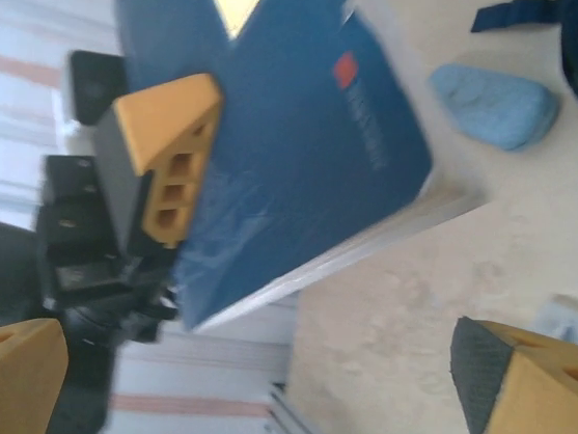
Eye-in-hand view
Query: How far in the gripper's pointing direction does the bag located at (519, 12) lie beyond the fingertips?
Result: 34.1 centimeters
Query: How far in the gripper's pointing direction does the book located at (321, 121) lie beyond the fingertips?
Result: 3.2 centimeters
Query: Need to align with the book located at (321, 121): what's my horizontal and vertical correction?
Result: 1.5 centimeters right, 4.2 centimeters up
Query: Going by the picture from the wrist, should the gripper shift up or shift down to point at the bag located at (519, 12)?
Result: up
Query: The bag located at (519, 12) left of the gripper?
Result: no
